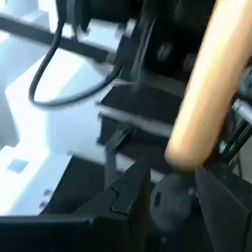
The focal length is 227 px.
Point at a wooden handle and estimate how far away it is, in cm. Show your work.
Location: (217, 77)
Endpoints: (192, 71), (236, 89)
Size in pixels = √((236 - 192)² + (89 - 71)²) = 48 px
Physical size ≈ 1.8 cm
Distance = focal length · physical size / size in pixels = 227 · 1.8 / 48 = 8.5 cm
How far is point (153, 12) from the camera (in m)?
0.14
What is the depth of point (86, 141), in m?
3.56
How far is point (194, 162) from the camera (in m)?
0.09
